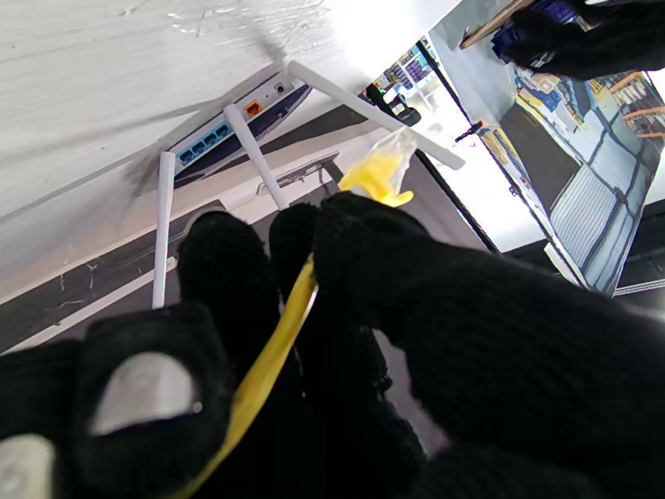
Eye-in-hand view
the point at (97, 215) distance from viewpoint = 45.0 cm
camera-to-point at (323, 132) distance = 90.9 cm
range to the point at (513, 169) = 163.9 cm
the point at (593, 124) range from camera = 220.0 cm
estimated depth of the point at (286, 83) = 43.7 cm
